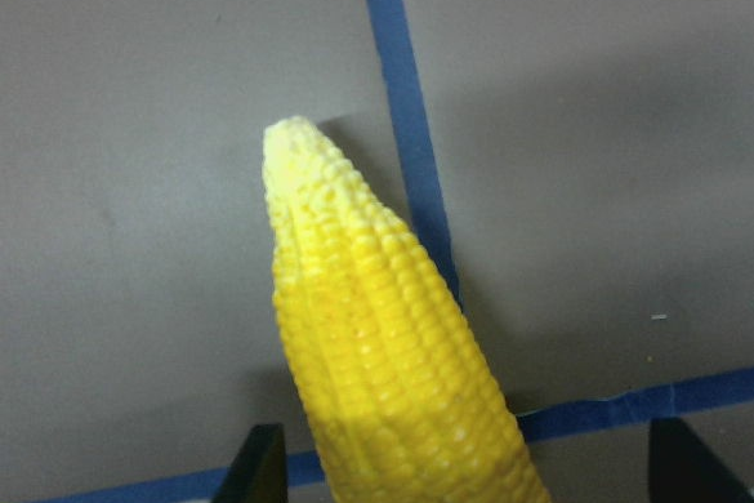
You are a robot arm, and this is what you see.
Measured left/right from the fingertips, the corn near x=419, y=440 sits 1 centimetre left.
